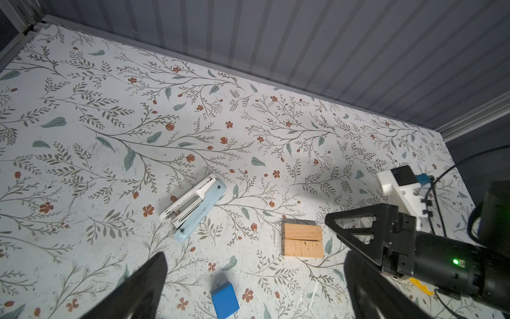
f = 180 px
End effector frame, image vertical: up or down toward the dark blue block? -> down
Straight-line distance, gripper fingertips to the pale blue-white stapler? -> 208 millimeters
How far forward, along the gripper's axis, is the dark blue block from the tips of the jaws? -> 74 millimeters
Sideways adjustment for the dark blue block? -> left: 38 millimeters
